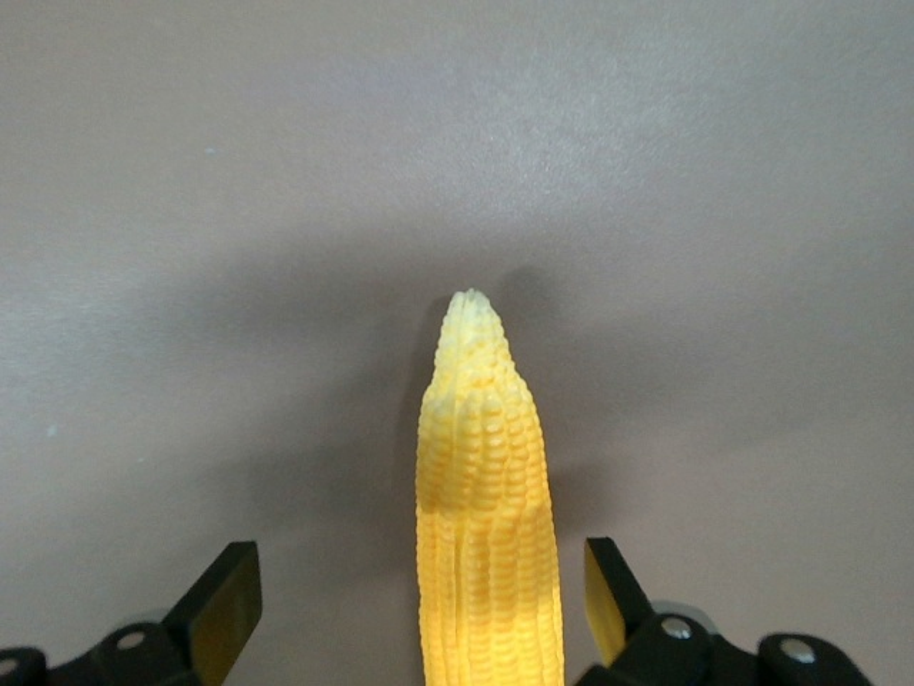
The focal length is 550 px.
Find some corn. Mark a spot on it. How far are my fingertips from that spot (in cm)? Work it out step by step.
Where the fingertips would meet: at (424, 546), depth ≈ 16.4 cm
Corn: at (487, 558), depth ≈ 15.9 cm
Forward = object depth - fingertip depth = 15.9 - 16.4 = -0.5 cm
Right of the fingertips ≈ 1.9 cm
Down from the fingertips ≈ 0.2 cm
Straight-line distance = √(forward² + right² + down²) = √((-0.5)² + 1.9² + 0.2²) = 2.0 cm
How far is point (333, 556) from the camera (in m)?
0.218
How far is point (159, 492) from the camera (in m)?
0.213
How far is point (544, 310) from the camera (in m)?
0.196
